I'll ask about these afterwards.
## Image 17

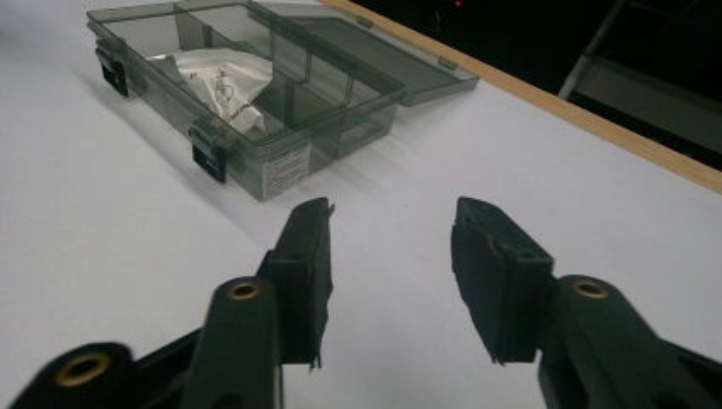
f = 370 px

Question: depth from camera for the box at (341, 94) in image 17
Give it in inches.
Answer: It's roughly 12.2 inches from the lens.

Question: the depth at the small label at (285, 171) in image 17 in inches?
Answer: I'd say 8.5 inches.

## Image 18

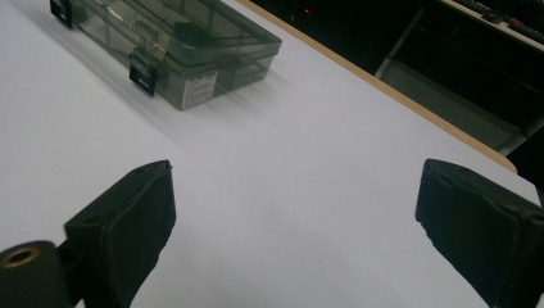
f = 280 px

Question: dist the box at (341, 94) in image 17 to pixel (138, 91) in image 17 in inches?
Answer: Around 5.9 inches, point to point.

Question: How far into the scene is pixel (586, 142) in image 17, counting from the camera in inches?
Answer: Maybe 13.3 inches.

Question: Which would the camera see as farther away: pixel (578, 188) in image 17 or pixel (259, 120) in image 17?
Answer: Probably pixel (578, 188) in image 17.

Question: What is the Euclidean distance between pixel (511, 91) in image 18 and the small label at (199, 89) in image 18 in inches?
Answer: Straight line: 69.7 inches.

